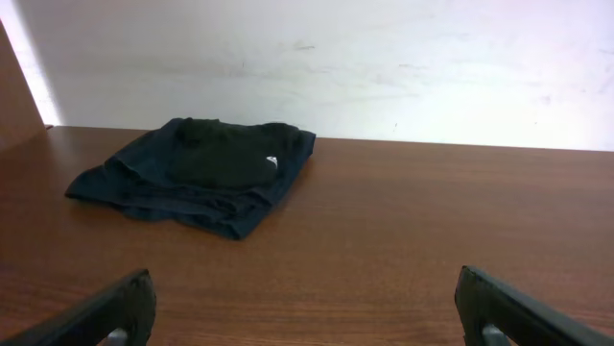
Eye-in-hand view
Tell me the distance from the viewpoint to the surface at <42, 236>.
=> It's roughly 359 mm from the lens.
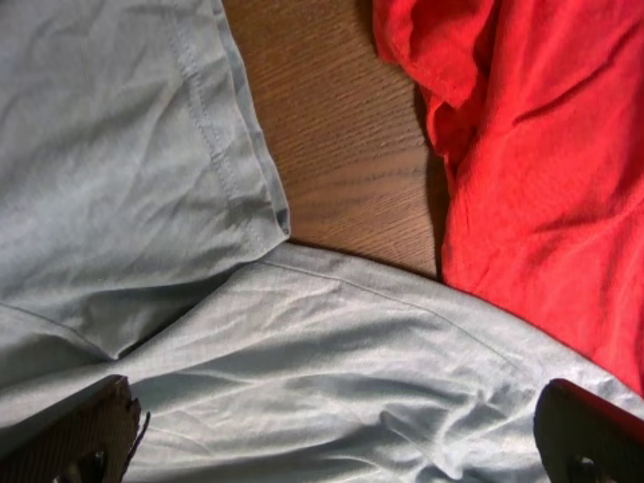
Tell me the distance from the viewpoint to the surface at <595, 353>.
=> It's roughly 273 mm from the lens.
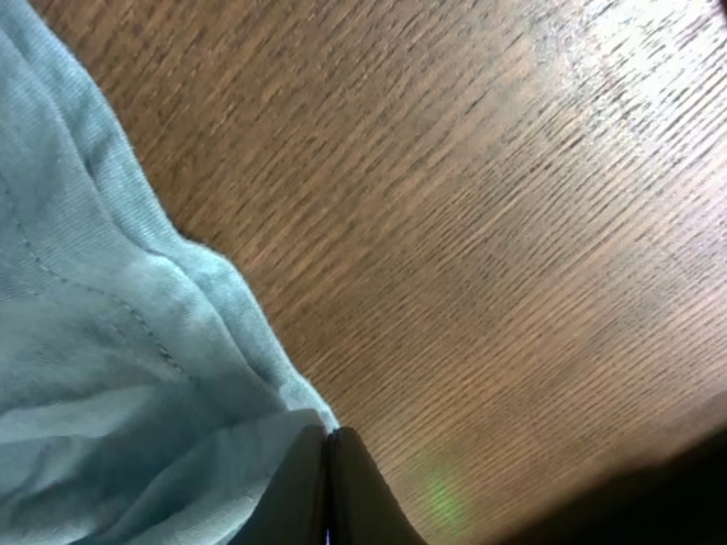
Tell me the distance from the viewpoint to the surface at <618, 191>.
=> It's roughly 102 mm from the lens.
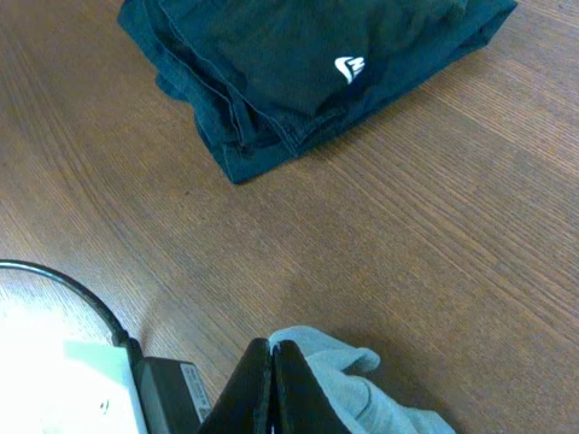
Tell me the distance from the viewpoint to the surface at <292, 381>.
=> It's roughly 70 mm from the lens.
